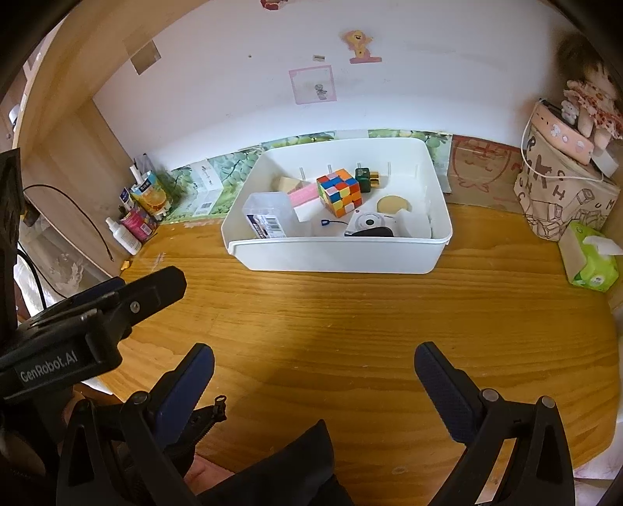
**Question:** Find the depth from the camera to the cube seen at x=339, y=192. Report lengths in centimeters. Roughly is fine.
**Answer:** ~36 cm.

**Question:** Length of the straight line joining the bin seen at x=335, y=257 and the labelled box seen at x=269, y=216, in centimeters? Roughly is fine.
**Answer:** ~10 cm.

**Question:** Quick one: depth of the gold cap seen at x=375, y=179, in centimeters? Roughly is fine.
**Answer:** ~40 cm.

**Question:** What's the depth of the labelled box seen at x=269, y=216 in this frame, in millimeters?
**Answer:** ~288 mm.

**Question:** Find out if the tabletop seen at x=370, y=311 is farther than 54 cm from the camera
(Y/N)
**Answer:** N.

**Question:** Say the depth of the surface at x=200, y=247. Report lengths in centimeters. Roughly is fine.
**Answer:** ~46 cm.

